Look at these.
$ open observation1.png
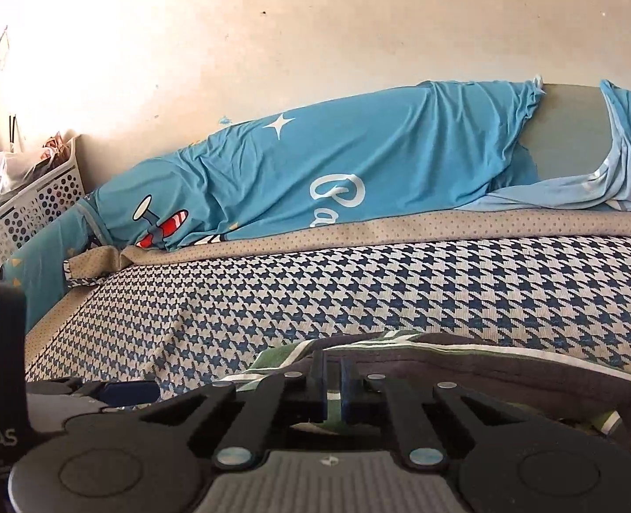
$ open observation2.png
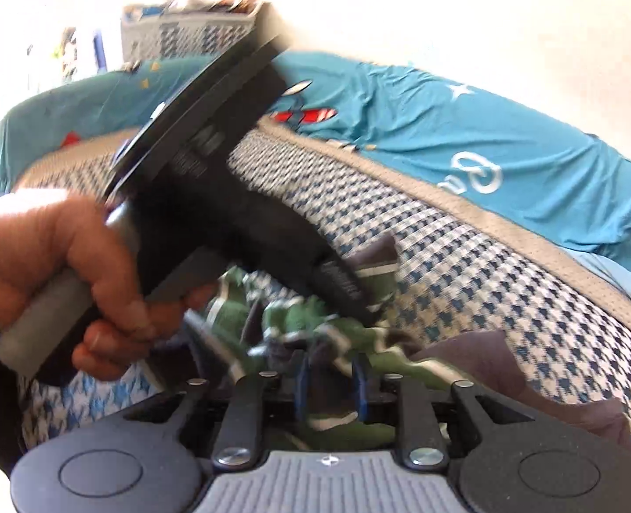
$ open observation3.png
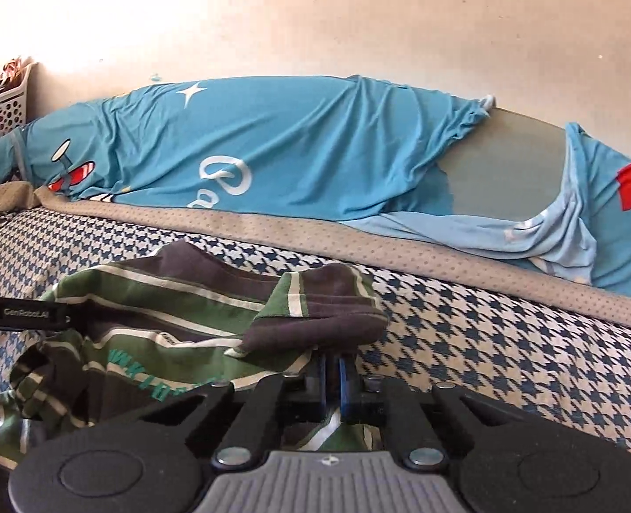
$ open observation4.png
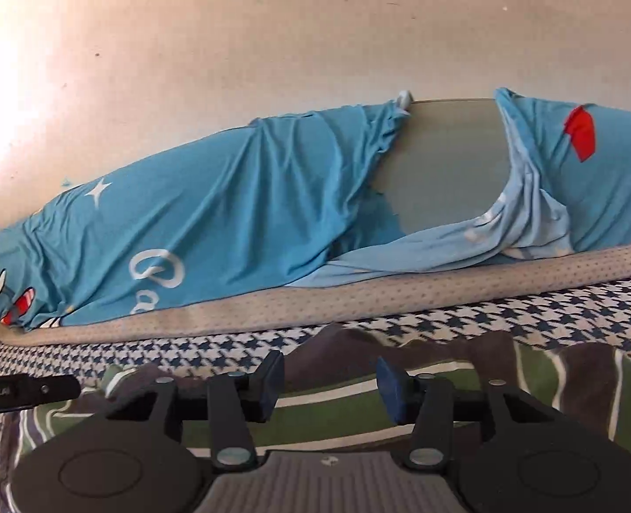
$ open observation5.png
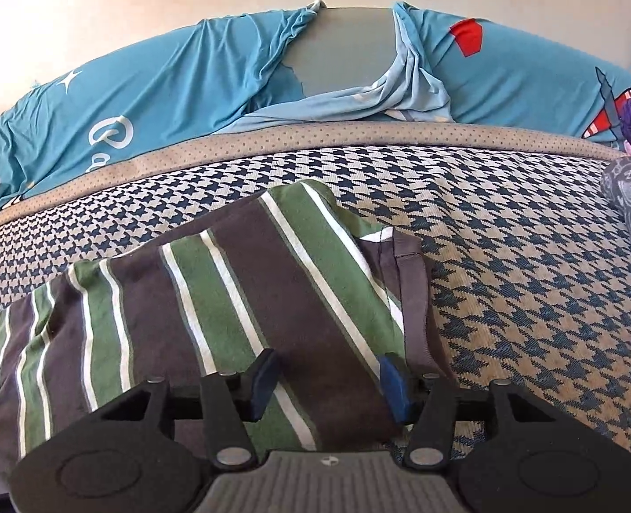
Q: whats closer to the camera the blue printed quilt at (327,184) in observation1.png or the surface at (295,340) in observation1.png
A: surface at (295,340) in observation1.png
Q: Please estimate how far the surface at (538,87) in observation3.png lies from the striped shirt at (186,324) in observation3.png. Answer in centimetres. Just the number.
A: 45.1
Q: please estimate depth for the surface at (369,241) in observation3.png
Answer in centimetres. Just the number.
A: 31.3
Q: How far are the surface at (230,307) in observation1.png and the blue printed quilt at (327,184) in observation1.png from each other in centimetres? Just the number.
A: 19.6
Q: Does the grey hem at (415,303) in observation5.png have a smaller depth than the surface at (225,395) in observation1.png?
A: no
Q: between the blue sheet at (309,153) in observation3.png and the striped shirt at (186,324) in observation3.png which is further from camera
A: blue sheet
